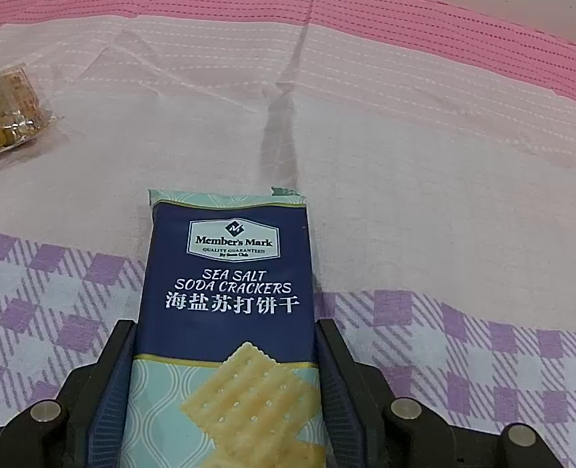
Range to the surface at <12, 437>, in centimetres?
About 5.8 centimetres.
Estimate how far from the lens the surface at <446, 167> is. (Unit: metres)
Depth: 0.195 metres.
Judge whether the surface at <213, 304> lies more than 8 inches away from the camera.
No.
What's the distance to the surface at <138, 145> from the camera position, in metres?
Maybe 0.182 metres.
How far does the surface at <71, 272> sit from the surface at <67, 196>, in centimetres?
Approximately 4.2 centimetres.
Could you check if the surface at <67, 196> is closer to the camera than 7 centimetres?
No.
